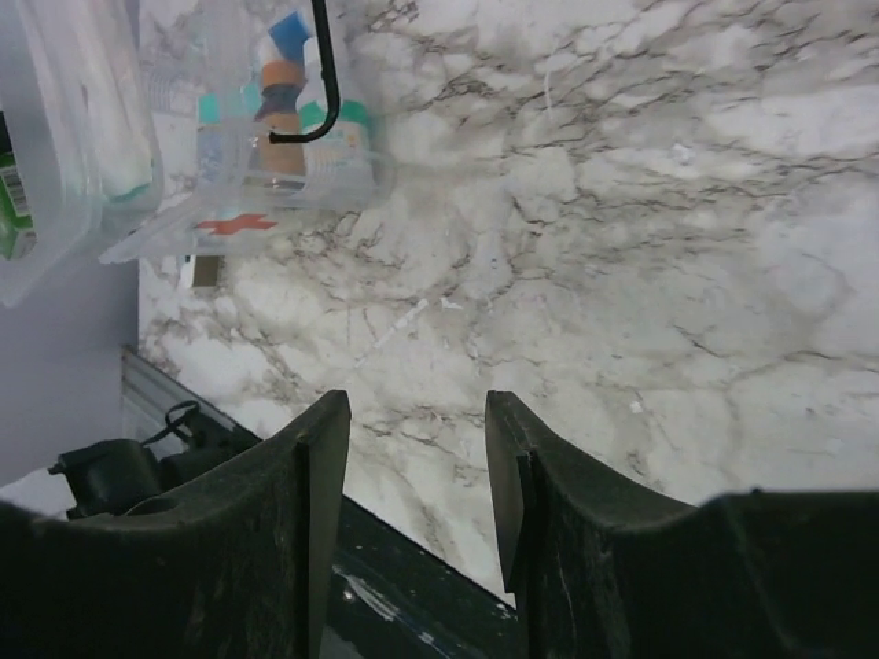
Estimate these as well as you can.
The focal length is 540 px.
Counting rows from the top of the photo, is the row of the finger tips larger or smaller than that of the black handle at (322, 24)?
The row number is larger for the finger tips.

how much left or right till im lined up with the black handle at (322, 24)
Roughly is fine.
For the black handle at (322, 24): 5 cm to the left.

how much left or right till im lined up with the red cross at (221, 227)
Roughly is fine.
For the red cross at (221, 227): 14 cm to the left.

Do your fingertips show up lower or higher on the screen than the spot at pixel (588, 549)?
The fingertips are higher in the picture.

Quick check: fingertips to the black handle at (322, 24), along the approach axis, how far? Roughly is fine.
Still 23 cm.

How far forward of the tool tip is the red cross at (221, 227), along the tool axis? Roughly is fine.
22 cm or so.

